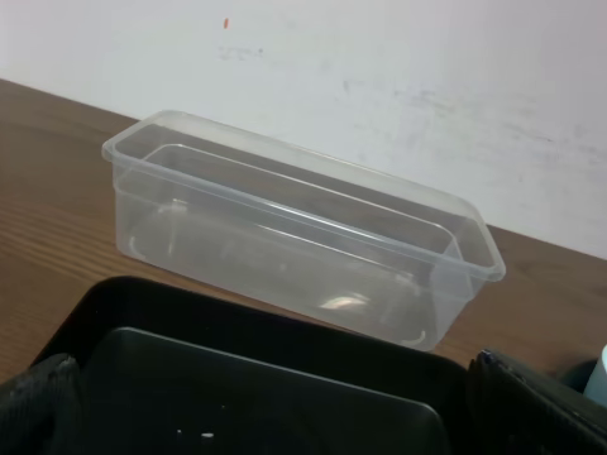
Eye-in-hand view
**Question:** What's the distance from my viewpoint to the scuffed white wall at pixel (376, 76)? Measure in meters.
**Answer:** ~0.546 meters.

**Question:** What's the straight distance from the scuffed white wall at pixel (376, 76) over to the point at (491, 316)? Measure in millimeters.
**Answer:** ~326 millimeters.

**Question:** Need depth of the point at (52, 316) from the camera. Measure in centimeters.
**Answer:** ~28.0 centimeters.

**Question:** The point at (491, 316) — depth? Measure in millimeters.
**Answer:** ~431 millimeters.

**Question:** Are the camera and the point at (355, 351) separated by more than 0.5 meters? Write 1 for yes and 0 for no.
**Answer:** 0

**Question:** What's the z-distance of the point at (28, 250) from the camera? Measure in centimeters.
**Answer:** ~32.5 centimeters.

